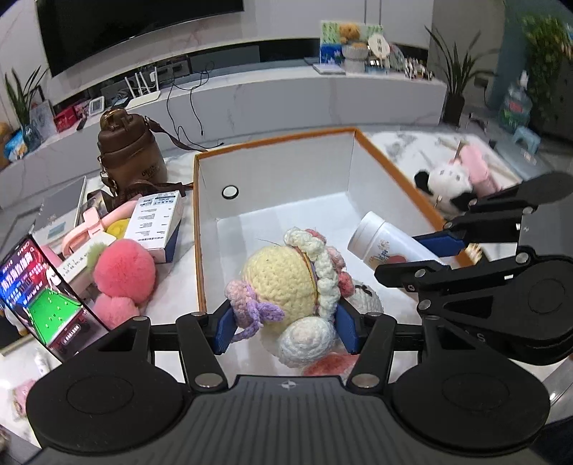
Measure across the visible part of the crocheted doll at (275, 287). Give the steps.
Real span ≈ 5.4 cm
Endpoints: (242, 272), (334, 313)
Apparent span = √((334 − 242)² + (313 − 272)²) = 101 px
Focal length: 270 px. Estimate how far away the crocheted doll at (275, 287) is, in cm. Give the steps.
Distance from the camera = focal length × real span ÷ apparent span = 270 × 5.4 ÷ 101 = 14.4 cm
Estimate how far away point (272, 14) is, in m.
1.074
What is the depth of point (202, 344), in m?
0.080
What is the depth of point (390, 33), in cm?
119.8
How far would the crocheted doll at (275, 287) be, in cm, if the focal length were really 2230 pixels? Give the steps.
Distance from the camera = focal length × real span ÷ apparent span = 2230 × 5.4 ÷ 101 = 119.2 cm
